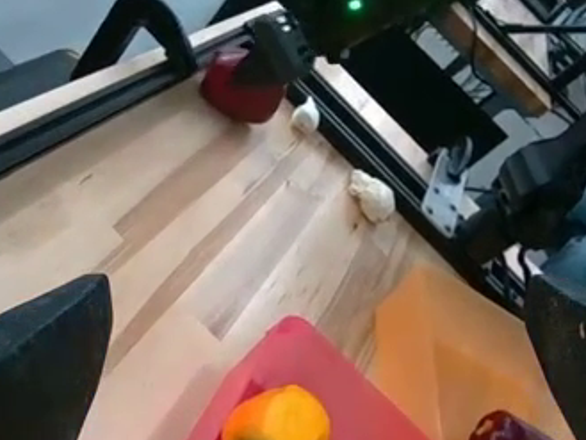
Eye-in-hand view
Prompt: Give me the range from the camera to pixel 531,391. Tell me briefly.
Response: 64.1 centimeters, roughly.

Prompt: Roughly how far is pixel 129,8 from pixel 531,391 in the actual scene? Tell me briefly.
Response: Best guess: 57.9 centimeters.

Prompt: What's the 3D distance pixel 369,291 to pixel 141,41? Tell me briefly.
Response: The distance is about 34.1 centimeters.

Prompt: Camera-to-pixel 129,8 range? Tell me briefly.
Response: Roughly 54.1 centimeters.

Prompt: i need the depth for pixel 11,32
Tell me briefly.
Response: The camera is 171.3 centimeters from pixel 11,32.

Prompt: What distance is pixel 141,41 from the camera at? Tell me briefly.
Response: About 58.0 centimeters from the camera.

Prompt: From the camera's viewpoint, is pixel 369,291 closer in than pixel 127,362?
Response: no

